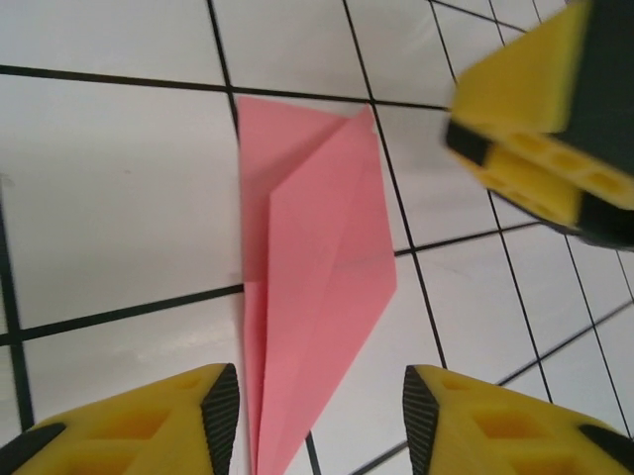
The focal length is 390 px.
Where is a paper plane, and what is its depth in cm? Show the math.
Position in the image: (316, 296)
Edges: (315, 110), (322, 411)
Apparent size = √((322 - 315)² + (411 - 110)²) = 301 px
Actual size ≈ 16.2 cm
Depth = focal length · actual size / apparent size = 390 · 16.2 / 301 = 21.0 cm
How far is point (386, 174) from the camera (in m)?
0.247
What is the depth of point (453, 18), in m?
0.337
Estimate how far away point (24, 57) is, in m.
0.152
